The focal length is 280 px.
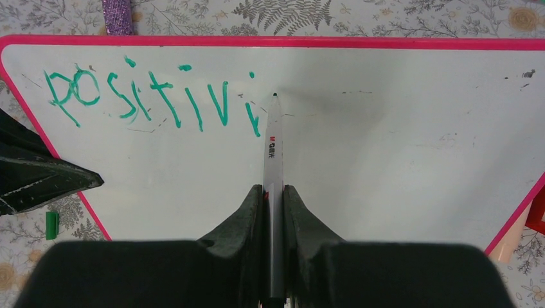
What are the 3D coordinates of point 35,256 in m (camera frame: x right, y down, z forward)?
(-0.359, 0.148, 0.410)

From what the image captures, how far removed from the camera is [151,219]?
295mm

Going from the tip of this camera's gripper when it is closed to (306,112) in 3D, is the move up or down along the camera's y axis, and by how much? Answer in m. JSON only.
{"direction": "up", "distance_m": 0.050}

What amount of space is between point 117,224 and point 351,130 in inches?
10.58

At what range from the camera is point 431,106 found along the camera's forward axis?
192 millimetres

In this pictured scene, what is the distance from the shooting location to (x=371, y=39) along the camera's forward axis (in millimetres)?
168

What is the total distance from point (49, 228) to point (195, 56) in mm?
397

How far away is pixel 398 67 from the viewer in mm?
177

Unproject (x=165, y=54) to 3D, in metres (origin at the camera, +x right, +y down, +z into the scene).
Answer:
(-0.074, -0.069, 0.185)

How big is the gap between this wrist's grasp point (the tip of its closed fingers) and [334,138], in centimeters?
8.4

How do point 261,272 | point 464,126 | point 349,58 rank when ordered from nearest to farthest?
point 261,272, point 349,58, point 464,126

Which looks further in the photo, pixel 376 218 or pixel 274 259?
pixel 376 218

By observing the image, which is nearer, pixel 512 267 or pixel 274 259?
pixel 274 259

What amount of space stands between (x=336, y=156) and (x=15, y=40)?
0.241 m

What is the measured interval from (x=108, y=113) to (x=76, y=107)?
2.6 centimetres

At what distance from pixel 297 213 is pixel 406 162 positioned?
154mm

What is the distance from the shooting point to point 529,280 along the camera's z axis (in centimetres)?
34.6

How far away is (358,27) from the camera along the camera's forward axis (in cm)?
41.8

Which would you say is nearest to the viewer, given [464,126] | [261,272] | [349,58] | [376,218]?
[261,272]

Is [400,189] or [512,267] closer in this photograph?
[400,189]

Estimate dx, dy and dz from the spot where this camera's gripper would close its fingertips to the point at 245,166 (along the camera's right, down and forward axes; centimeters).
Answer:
(-2.5, -1.0, 8.9)

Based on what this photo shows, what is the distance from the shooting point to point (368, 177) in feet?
0.765

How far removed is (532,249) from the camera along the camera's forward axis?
35.0 cm

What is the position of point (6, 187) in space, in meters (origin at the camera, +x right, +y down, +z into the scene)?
(-0.244, 0.028, 0.250)

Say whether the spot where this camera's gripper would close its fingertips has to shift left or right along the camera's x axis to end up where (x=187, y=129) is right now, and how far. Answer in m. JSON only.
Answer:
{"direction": "left", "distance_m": 0.069}

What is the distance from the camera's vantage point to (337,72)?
0.180m

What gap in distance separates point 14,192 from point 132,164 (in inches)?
4.51
